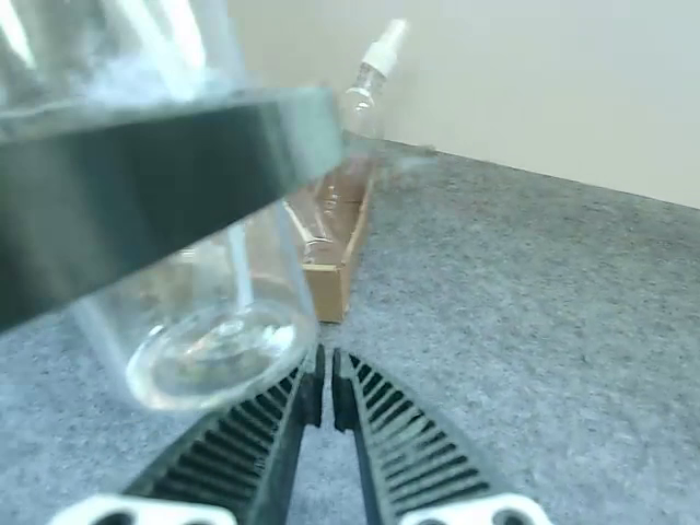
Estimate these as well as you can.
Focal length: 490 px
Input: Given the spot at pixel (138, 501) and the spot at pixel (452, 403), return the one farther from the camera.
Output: spot at pixel (452, 403)
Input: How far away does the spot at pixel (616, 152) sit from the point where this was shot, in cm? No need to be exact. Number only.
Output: 39
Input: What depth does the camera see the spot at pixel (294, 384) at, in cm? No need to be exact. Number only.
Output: 12
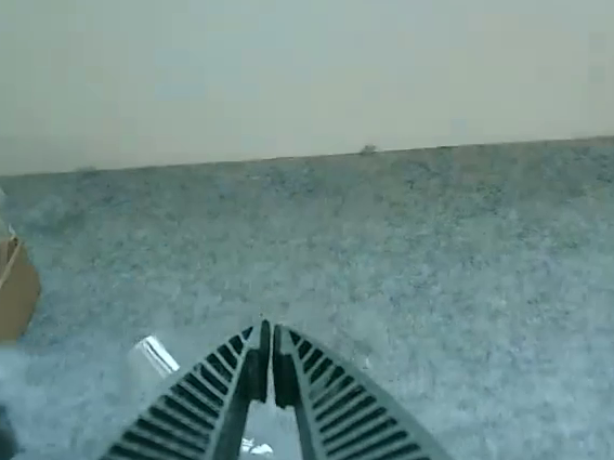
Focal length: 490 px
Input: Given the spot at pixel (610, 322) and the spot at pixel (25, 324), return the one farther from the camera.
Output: spot at pixel (25, 324)
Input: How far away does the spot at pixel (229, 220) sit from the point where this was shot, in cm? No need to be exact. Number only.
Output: 41
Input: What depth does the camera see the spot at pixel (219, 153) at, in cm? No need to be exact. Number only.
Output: 45
